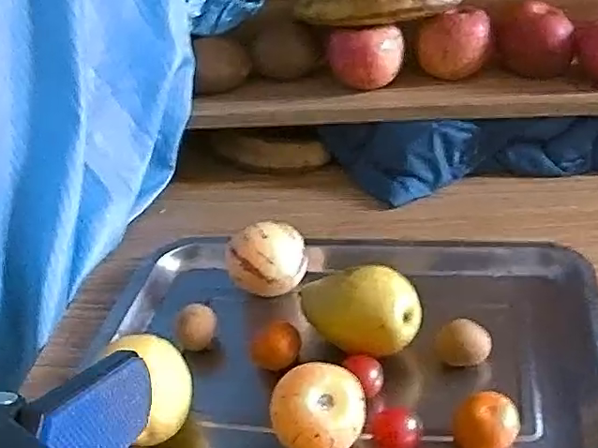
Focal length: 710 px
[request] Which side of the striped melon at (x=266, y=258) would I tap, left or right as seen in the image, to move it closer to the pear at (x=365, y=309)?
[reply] Left.
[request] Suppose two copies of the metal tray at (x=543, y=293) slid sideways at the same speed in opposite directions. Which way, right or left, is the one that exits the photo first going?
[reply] Right.
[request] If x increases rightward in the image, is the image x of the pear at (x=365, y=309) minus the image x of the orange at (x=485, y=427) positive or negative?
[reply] Negative.
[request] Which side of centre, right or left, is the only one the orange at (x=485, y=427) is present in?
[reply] Right.
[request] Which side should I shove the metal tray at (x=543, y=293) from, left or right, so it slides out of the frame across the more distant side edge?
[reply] Right.
